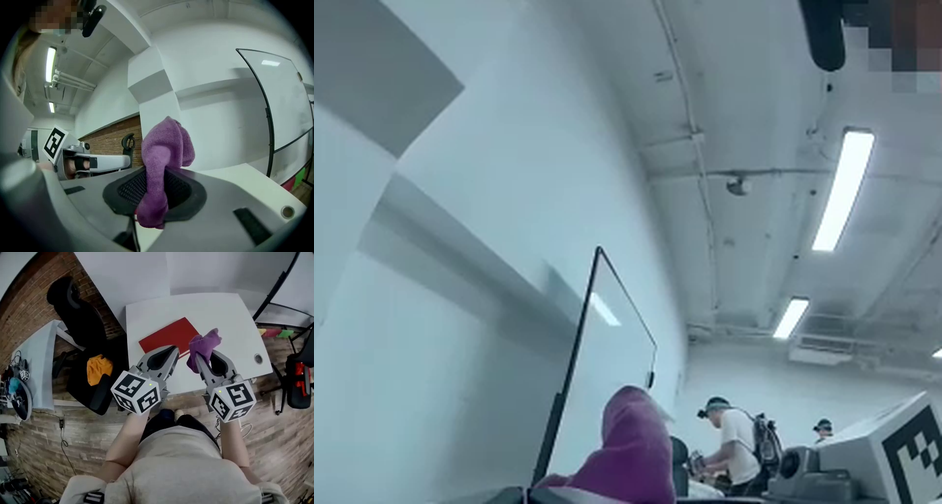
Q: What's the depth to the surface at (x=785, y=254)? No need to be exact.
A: 3532 mm
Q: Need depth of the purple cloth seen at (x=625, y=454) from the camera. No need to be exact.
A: 121 mm
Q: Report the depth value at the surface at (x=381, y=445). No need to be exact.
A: 440 mm
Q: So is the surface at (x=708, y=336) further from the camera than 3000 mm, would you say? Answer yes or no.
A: yes
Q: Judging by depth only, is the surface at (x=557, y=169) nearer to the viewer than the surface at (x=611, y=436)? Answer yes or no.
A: no
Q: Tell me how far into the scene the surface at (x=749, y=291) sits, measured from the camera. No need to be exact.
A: 4231 mm
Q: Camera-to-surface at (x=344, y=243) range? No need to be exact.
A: 359 mm
